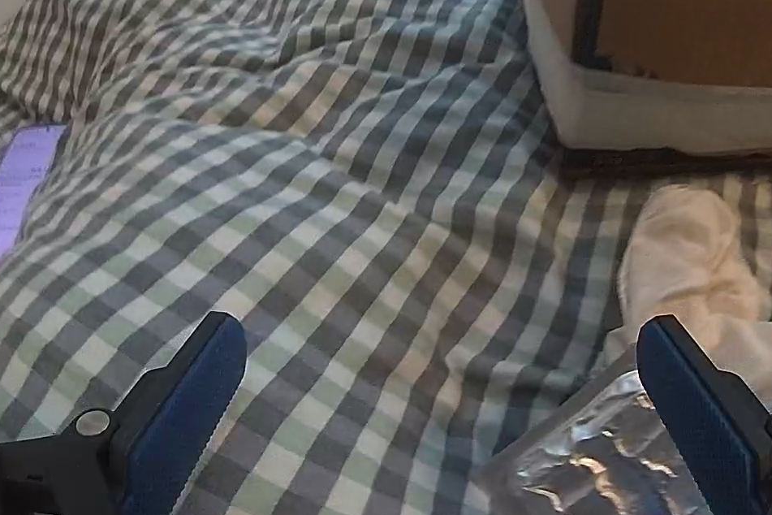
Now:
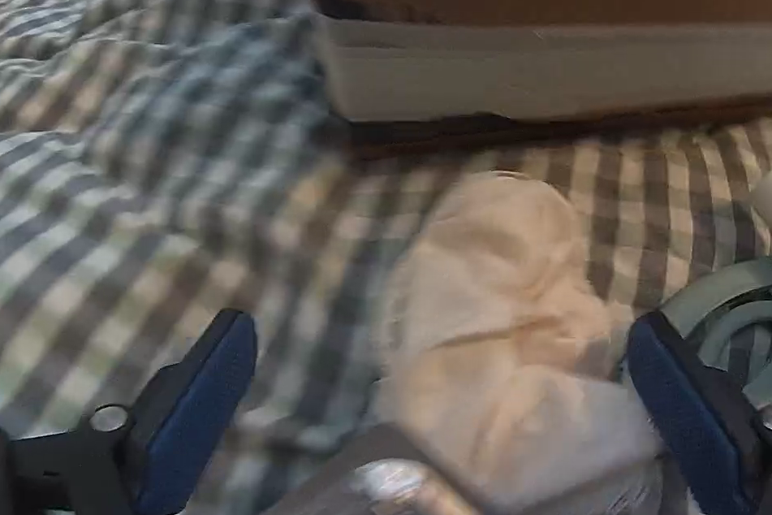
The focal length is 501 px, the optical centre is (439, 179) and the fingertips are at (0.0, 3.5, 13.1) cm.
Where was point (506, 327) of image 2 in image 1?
[705, 285]
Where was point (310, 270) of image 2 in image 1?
[550, 256]
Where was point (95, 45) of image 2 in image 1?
[317, 66]
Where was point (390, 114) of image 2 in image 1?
[603, 143]
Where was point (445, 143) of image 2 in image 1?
[631, 170]
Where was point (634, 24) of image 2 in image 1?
out of view
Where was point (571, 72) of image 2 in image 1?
[729, 121]
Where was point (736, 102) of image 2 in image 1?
out of view
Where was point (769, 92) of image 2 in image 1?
out of view
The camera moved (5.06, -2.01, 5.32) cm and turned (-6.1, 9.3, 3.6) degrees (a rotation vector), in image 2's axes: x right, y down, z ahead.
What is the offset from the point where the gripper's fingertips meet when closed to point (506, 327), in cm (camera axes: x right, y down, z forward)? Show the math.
Same point in image 1: (705, 285)
Lens distortion: large, but it has little effect on this depth
With the camera's turn undone = (705, 285) rotated by (6.1, -9.3, -3.6) degrees = (609, 212)
Disparity in y = 212 − 327 = -115 px
Pixels from centre = 212 − 179 = 33 px
Depth = (focal length × move down − pixels from centre × move ahead) ÷ disparity = (501 × (-2.01) − 33 × 5.32) ÷ (-115) = (-1007.01 − 175.56) ÷ (-115) = -1182.57 ÷ (-115) = 10.3 cm
Right of the camera ≈ 1.4 cm
Down from the camera ≈ 3.2 cm
Offset = (right, down, depth) − fingertips = (1.4, 3.2, 10.3) − (0.0, 3.5, 13.1) = (1.4, -0.3, -2.8) cm
Between the fingers? maybe
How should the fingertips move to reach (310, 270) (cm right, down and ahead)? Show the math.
Same point in image 1: (550, 256)
Lens distortion: small
With the camera's turn undone = (550, 256) rotated by (6.1, -9.3, -3.6) degrees = (469, 197)
Disparity in x = 469 − 310 = 159 px
Pixels from centre = 469 − 439 = 30 px
Depth = (focal length × move right − pixels from centre × move ahead) ÷ disparity = (501 × 5.06 − 30 × 5.32) ÷ 159 = (2535.06 − 159.6) ÷ 159 = 2375.46 ÷ 159 = 14.9 cm
Right of the camera ≈ -4.0 cm
Down from the camera ≈ 2.8 cm
Offset = (right, down, depth) − fingertips = (-4.0, 2.8, 14.9) − (0.0, 3.5, 13.1) = (-4.0, -0.7, 1.8) cm
Between the fingers? no
